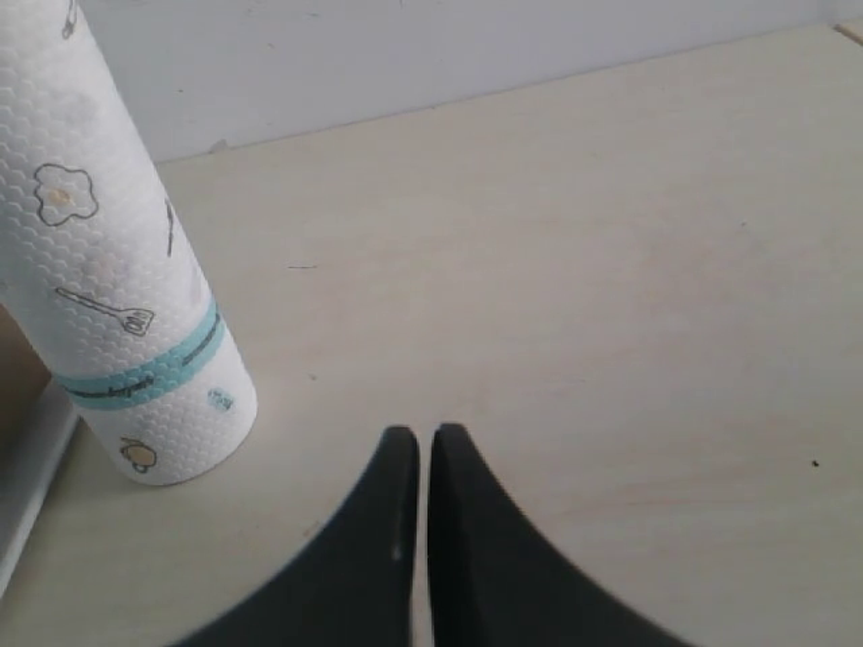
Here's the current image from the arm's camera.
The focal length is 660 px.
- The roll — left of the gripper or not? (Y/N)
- Y
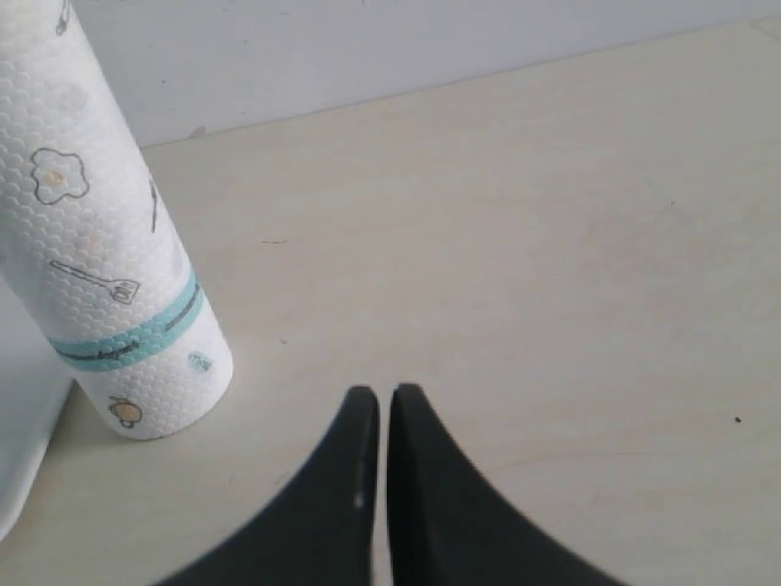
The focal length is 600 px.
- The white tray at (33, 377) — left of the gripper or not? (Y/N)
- Y
